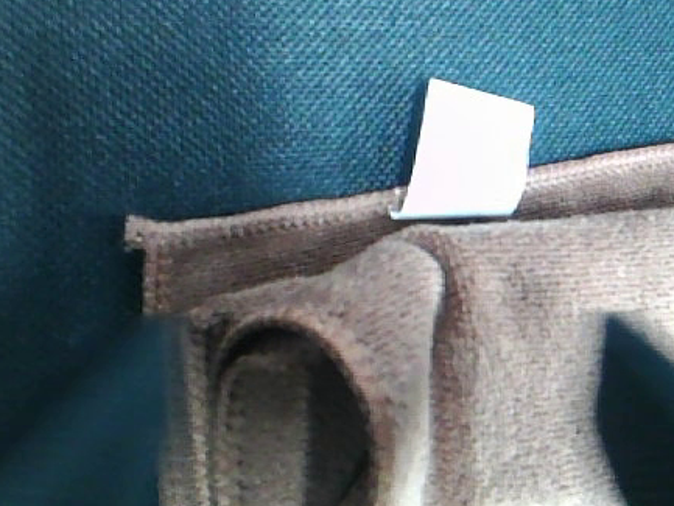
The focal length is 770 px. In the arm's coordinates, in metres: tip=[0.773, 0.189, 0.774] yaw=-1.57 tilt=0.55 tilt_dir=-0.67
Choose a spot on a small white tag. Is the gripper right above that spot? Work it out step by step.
Small white tag: at (464, 153)
Where the gripper would land: (300, 327)
Gap right in the image ≈ 0.039 m
Gap up in the image ≈ 0.039 m
Image right, in the arm's axes = (cos(yaw), sin(yaw)) = (cos(-1.57), sin(-1.57)) = (0.001, -1.000)
Image up, in the arm's axes = (-sin(yaw), cos(yaw)) = (1.000, 0.001)
Move = gap right × image right + gap up × image up = 0.039 × (0.001, -1.000) + 0.039 × (1.000, 0.001) = (0.039, -0.039) m
Target = tip + move = (0.773, 0.189) + (0.039, -0.039) = (0.812, 0.150) m
Length of the move = √(0.039² + (-0.039)²) = 0.055 m
Lined up (within 0.02 m)? 0.055 ≥ 0.02, so no
